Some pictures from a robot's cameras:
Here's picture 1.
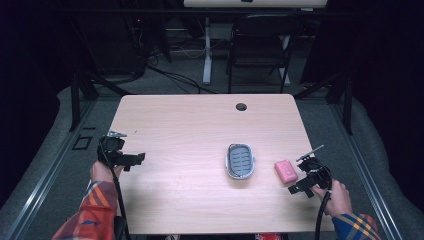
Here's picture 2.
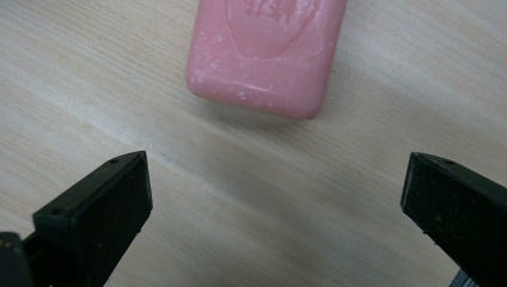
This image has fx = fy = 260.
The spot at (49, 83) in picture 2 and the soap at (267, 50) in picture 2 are 0.11 meters apart.
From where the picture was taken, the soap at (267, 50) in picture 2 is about 0.09 meters away.
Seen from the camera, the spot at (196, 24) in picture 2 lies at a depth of 0.09 meters.
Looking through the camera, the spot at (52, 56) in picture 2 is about 0.13 meters away.
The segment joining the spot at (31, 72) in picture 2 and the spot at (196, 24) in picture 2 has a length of 0.10 meters.
